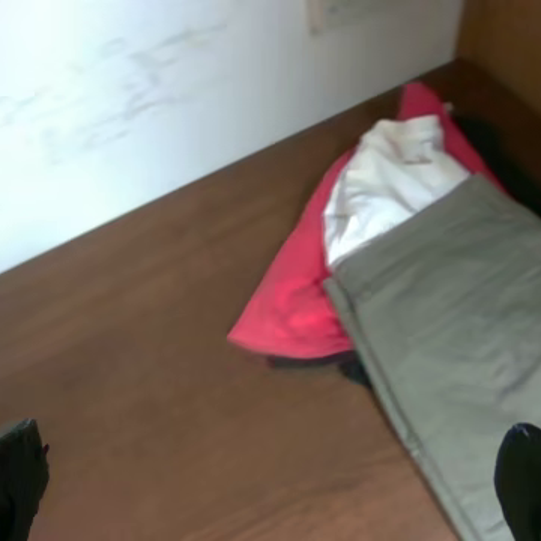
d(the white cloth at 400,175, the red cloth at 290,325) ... 20.7 cm
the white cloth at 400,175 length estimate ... 15.3 cm
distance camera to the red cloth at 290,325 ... 50.9 cm
